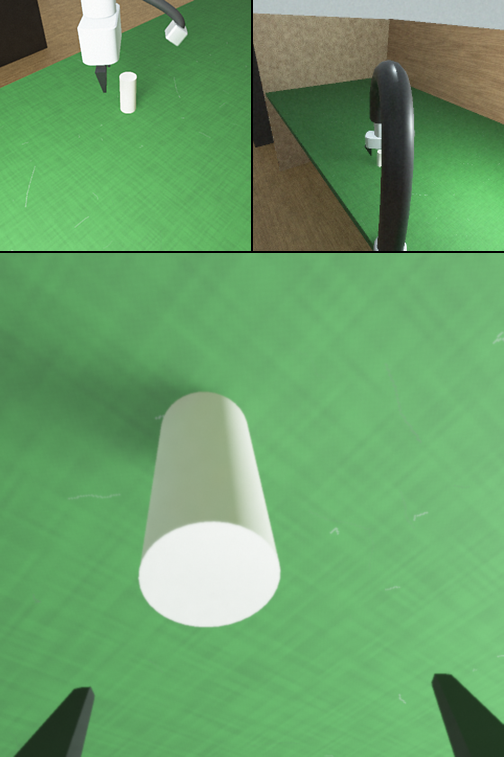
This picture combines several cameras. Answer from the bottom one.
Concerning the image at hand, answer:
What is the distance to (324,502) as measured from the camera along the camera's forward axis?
0.167 metres

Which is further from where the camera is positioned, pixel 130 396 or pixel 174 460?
pixel 130 396

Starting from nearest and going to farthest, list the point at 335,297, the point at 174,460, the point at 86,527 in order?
the point at 174,460 < the point at 335,297 < the point at 86,527

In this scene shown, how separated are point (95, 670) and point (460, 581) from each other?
16.8 centimetres

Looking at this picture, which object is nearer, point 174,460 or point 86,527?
point 174,460

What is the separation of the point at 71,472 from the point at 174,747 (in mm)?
176

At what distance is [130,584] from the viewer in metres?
0.180

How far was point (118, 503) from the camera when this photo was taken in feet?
0.520

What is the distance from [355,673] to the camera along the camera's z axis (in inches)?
8.99

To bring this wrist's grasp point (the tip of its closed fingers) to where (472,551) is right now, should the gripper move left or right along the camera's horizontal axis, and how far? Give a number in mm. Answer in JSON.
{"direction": "right", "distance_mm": 89}

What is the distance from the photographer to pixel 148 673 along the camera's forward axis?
0.212 m

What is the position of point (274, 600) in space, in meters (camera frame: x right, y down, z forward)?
(0.009, 0.041, 0.193)

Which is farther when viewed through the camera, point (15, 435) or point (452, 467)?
point (452, 467)

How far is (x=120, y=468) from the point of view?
15.1 cm

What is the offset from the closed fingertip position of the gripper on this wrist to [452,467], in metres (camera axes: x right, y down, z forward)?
(0.071, -0.057, 0.056)

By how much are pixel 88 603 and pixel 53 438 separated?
7.3 cm

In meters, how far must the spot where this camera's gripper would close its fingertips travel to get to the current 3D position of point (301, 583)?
0.083

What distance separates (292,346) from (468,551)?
11.6 cm

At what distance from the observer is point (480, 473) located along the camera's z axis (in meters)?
0.167

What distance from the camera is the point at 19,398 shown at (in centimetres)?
13.5

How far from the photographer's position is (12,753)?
0.774ft

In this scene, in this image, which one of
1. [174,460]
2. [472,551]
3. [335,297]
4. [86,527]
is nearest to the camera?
[174,460]

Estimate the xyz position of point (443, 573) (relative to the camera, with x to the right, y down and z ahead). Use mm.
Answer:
(83, 30, 195)

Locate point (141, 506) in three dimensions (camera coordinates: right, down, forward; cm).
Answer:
(-3.9, 0.0, 16.0)

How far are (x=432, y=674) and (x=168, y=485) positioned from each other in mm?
200

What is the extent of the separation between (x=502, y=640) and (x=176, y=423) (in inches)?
7.81
